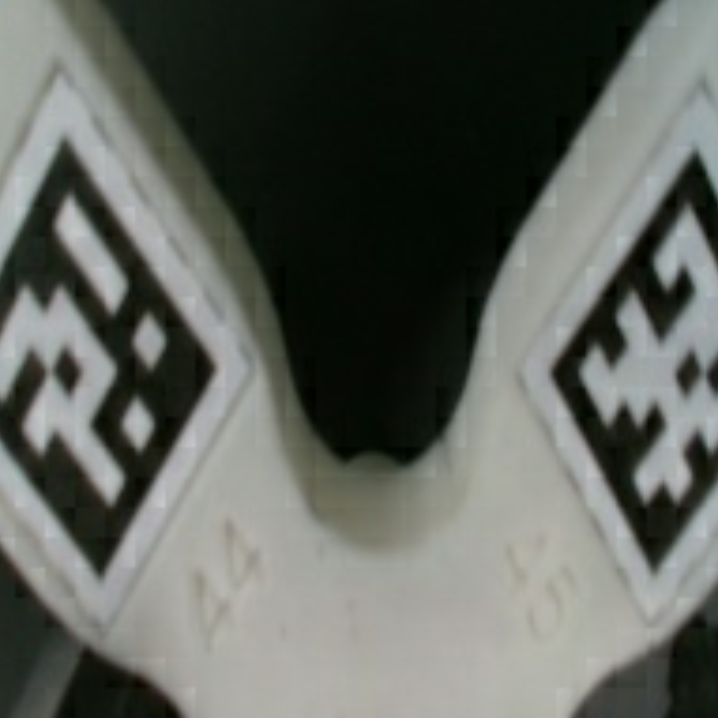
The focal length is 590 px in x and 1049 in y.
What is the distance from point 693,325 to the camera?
6.2 centimetres

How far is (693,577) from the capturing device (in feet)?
0.220

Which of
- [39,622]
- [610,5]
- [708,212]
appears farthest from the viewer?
[39,622]

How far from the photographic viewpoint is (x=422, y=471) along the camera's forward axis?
0.249ft

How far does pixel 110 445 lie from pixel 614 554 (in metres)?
0.057

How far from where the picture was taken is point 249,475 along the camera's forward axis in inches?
2.62

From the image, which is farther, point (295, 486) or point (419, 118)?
point (419, 118)

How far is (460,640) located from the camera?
0.227 ft

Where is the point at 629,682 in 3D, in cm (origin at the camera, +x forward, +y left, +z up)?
(11.4, -5.2, -3.5)

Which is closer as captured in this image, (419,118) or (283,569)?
(283,569)

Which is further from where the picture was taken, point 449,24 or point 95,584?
point 449,24

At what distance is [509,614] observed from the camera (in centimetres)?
6.9

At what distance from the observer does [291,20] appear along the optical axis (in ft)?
0.309

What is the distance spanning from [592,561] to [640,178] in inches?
0.97

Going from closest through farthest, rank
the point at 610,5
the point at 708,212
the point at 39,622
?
the point at 708,212 < the point at 610,5 < the point at 39,622

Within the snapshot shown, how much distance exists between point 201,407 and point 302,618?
0.059 ft

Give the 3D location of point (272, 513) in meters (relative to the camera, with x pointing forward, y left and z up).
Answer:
(0.067, 0.010, -0.010)

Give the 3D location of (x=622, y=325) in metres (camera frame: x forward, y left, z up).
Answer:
(0.062, -0.028, 0.002)

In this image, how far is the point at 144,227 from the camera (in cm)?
6.3

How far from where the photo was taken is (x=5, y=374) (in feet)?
0.213

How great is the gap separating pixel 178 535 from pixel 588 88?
0.074 metres
